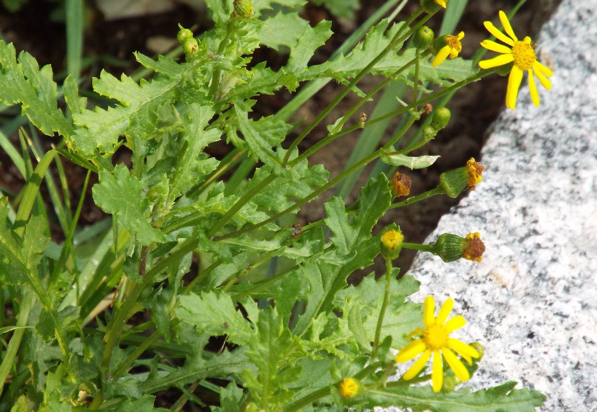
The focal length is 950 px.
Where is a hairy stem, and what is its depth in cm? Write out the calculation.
Position in the image: (383, 308)
Edge pixels: (373, 358), (390, 259)
Size in the image = √((390 - 373)² + (358 - 259)²) = 100 px
Actual size ≈ 2.2 cm
Distance = focal length × actual size / size in the image = 950 × 2.2 / 100 = 20.9 cm
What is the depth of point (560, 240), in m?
0.301
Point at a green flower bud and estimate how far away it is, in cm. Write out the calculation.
Position in the image: (459, 247)
Edge pixels: (433, 247), (485, 247)
Size in the image = 485 - 433 = 52 px
Actual size ≈ 1.3 cm
Distance = focal length × actual size / size in the image = 950 × 1.3 / 52 = 23.8 cm
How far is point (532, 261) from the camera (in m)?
0.296
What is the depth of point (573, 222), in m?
0.305
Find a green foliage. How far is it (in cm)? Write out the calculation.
Position in the image: (461, 399)
Edge pixels: (369, 394), (544, 399)
Size in the image = √((544 - 369)² + (399 - 394)²) = 175 px
Actual size ≈ 4.1 cm
Distance = focal length × actual size / size in the image = 950 × 4.1 / 175 = 22.3 cm
